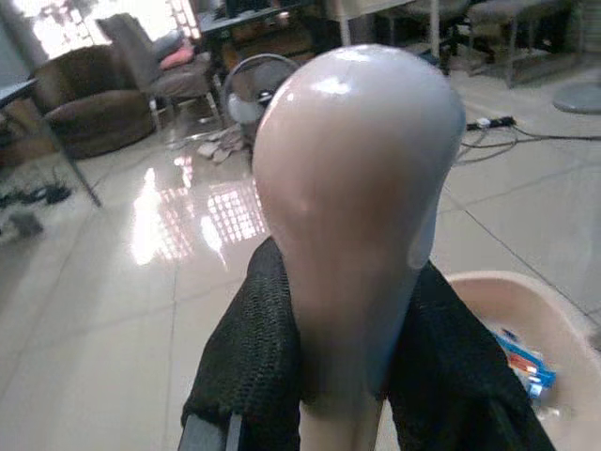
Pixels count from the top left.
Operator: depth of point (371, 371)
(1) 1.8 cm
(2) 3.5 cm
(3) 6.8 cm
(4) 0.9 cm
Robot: 3
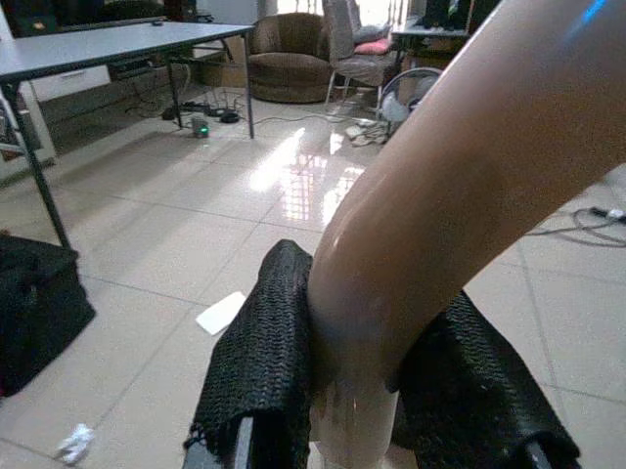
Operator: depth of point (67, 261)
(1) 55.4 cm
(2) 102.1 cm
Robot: 2
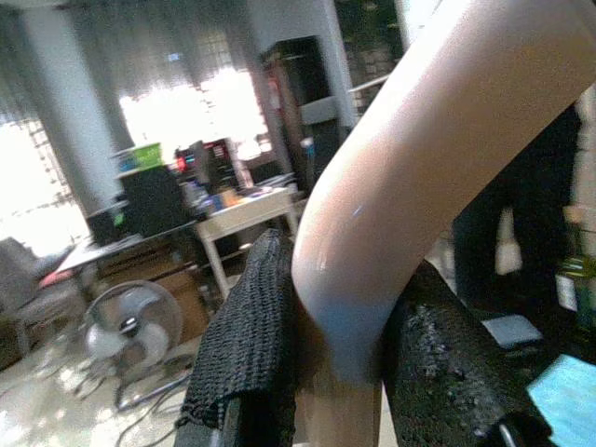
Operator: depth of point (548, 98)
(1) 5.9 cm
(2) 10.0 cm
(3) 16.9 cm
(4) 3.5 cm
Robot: 1
